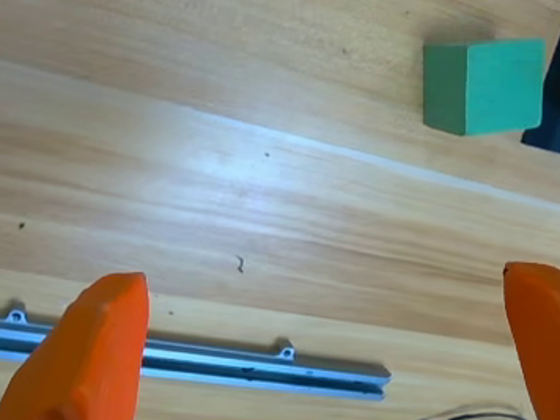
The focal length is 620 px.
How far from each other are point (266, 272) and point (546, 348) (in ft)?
0.697

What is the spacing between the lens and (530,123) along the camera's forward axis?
29.1cm

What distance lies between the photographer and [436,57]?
0.300 meters

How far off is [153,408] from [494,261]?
20.8 centimetres

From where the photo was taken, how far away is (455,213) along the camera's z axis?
0.340 m

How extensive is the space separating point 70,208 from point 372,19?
16.7 centimetres

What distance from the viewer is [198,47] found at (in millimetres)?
283

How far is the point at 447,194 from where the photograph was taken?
335 millimetres

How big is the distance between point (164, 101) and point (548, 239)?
23.3cm

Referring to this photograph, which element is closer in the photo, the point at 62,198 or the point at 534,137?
the point at 62,198

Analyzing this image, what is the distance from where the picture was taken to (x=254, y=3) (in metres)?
0.284

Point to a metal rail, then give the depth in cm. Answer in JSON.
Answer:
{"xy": [181, 354], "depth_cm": 30.8}

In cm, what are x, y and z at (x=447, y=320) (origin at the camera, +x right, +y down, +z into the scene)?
(9.8, 6.5, 35.7)

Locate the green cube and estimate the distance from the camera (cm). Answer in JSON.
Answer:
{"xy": [483, 85], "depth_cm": 27.9}

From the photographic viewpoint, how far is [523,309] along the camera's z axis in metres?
0.126

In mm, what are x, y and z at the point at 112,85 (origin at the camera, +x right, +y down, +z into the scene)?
(-73, -54, 277)

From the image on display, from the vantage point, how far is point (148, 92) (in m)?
0.282

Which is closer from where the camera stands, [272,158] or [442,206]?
[272,158]

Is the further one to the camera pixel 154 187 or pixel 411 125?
pixel 411 125
